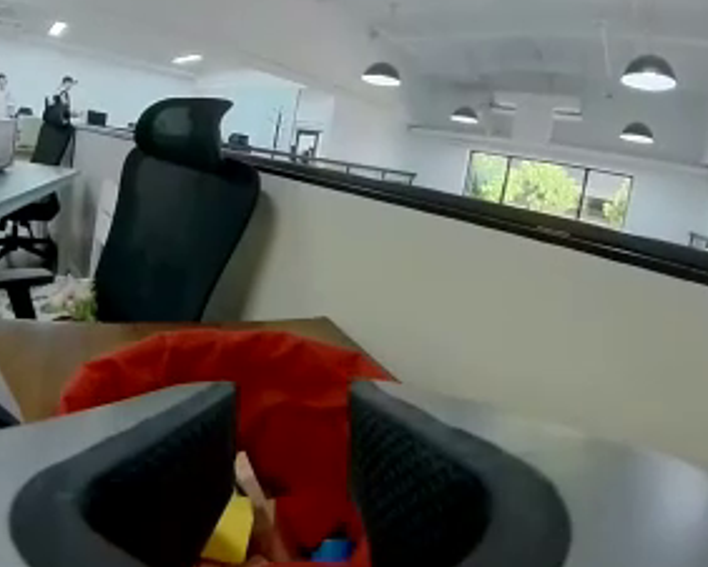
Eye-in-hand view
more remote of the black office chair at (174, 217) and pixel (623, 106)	pixel (623, 106)
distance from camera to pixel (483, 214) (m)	0.6
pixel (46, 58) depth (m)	3.5
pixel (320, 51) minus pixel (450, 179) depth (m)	-0.9
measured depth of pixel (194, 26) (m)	3.8
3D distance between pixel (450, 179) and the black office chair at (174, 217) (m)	5.5
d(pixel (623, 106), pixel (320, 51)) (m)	4.6
